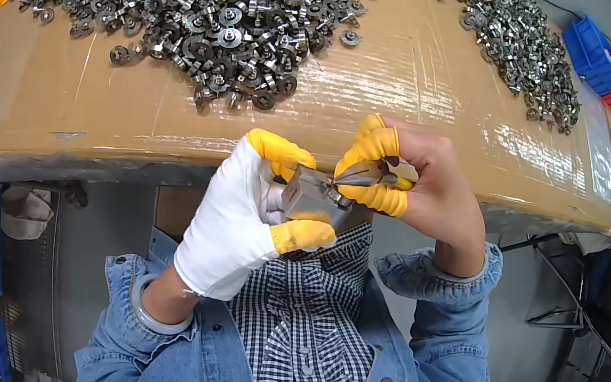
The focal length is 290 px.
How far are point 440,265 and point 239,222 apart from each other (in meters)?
0.203

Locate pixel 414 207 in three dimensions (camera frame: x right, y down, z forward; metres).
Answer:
(0.076, 0.010, 0.191)

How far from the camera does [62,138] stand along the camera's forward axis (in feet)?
0.744

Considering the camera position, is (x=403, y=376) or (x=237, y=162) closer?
(x=237, y=162)

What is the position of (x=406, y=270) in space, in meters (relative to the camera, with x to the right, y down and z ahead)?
(0.122, 0.091, 0.320)

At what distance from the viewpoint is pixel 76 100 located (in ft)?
0.767

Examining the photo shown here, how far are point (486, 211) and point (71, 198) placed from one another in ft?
3.664

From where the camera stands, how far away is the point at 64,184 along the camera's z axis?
745 millimetres

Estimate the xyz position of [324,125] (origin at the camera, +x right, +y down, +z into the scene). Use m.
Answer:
(0.019, -0.064, 0.280)

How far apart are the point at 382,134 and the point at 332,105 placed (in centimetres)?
11.5

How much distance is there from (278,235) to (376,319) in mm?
271

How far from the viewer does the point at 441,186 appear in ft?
0.591

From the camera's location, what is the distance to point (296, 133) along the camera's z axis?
0.897 ft

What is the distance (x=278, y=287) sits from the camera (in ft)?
1.256

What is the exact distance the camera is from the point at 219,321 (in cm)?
28.1

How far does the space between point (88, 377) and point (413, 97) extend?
0.453 metres

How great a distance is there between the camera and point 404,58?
0.306 m

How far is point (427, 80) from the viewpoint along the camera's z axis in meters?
0.308

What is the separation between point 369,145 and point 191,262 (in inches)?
5.77
